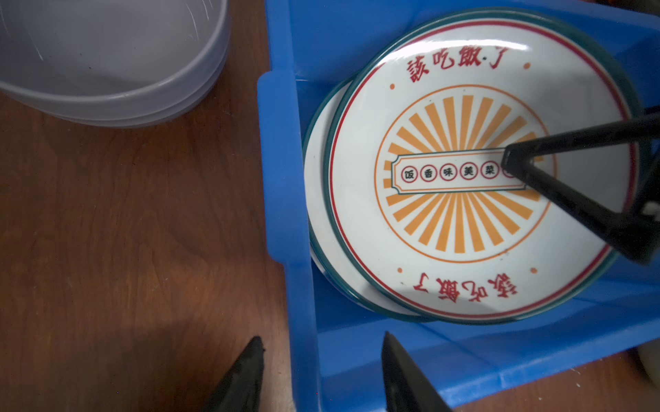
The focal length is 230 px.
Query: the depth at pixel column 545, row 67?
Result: 160 mm
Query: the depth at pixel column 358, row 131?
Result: 172 mm
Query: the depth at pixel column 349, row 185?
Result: 170 mm
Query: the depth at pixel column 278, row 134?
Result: 114 mm
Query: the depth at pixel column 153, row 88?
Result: 132 mm
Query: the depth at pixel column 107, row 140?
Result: 183 mm
